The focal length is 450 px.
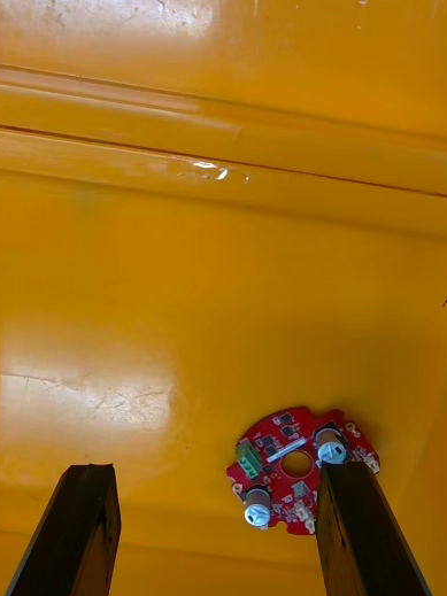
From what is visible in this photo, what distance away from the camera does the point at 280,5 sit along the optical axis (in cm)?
19.6

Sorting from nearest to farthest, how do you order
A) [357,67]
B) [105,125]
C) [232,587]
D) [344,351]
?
[105,125]
[357,67]
[344,351]
[232,587]

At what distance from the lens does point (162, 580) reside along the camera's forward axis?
0.323 metres

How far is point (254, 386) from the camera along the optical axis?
0.914ft

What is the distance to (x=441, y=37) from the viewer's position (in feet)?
0.657

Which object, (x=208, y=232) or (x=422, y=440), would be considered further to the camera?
(x=422, y=440)

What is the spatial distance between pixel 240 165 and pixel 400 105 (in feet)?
0.342

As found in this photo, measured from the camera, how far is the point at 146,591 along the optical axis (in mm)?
316

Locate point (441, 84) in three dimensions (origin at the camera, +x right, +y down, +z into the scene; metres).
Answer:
(0.105, -0.102, 0.208)

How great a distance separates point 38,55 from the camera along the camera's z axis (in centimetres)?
20.6

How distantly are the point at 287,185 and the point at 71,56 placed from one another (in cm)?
12.8

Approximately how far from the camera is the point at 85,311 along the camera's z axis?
25.9 centimetres

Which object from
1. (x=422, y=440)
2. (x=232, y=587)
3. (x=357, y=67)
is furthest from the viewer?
(x=232, y=587)

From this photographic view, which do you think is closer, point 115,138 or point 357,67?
point 115,138

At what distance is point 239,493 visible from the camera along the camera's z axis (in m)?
0.305

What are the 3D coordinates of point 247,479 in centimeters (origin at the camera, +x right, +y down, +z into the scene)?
(1.5, 11.6, 29.8)

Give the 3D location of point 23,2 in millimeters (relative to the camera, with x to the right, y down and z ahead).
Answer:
(-93, -137, 198)

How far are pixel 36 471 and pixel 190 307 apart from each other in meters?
0.162

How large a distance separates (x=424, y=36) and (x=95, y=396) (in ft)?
0.867

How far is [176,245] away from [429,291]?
14.2cm

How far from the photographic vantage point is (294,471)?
0.978 ft

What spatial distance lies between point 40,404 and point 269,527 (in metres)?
0.178

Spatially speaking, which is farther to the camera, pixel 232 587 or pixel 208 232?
pixel 232 587
